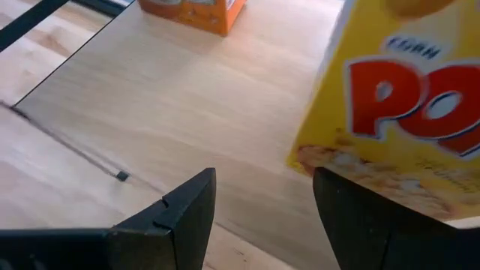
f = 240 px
<question>Looking down the gripper's axis, how far ahead of the tips is the shelf board at pixel <187, 97>? Roughly is fine.</question>
<answer>54 mm.</answer>
<question>left shift needed to align gripper with the shelf board at pixel <187, 97>? Write 1 for yes and 0 for no.</question>
<answer>1</answer>
<question>I'm trying to aim at the yellow box at pixel <397, 112> — tell me the sideways and up/down shift. Roughly is fine.</question>
<answer>30 mm to the right, then 39 mm up.</answer>
<question>Based on the wrist camera image, which vertical direction must the end effector shift to point directly at the shelf board at pixel <187, 97>?</question>
<answer>Up.</answer>
